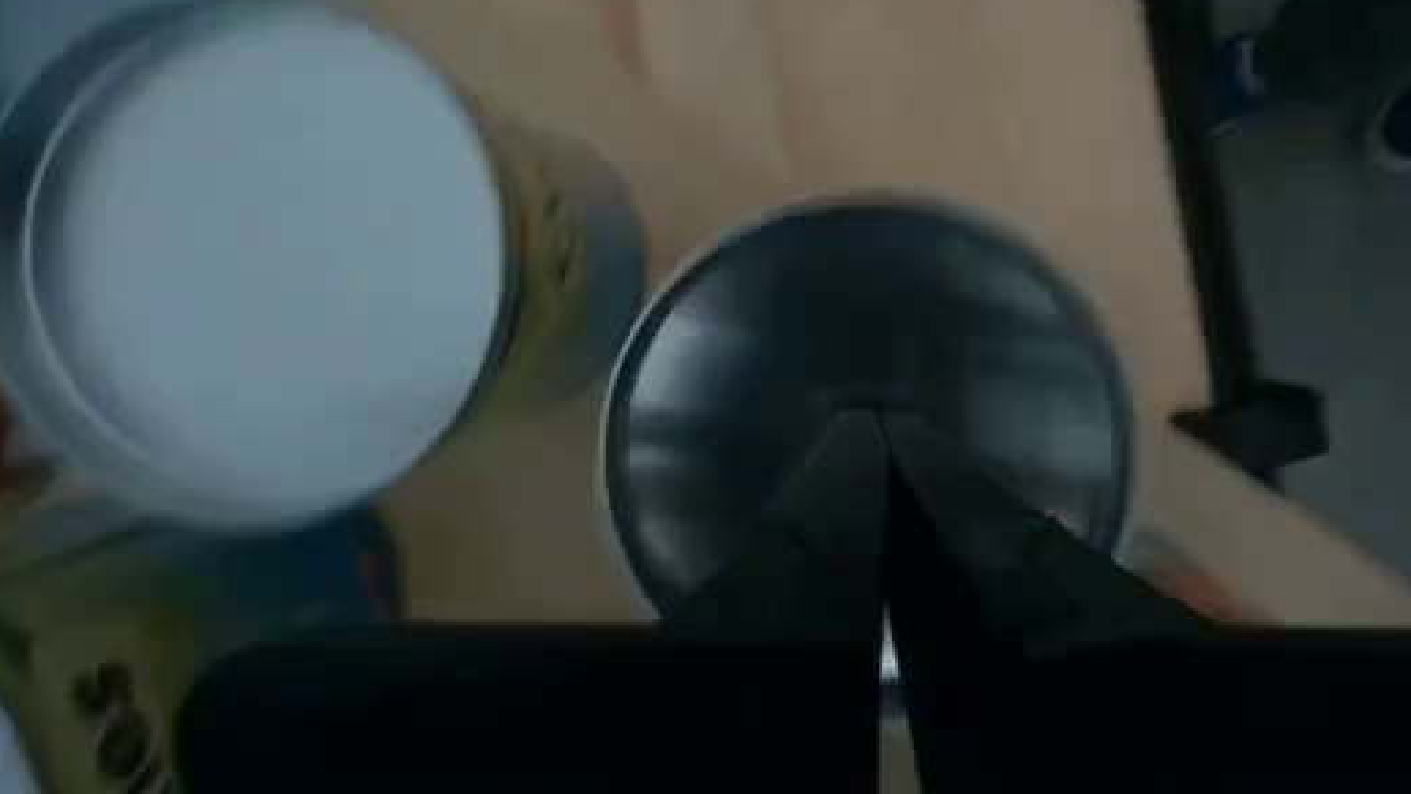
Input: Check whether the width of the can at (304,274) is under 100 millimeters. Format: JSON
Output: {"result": true}
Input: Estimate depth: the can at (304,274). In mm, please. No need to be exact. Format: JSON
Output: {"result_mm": 112}
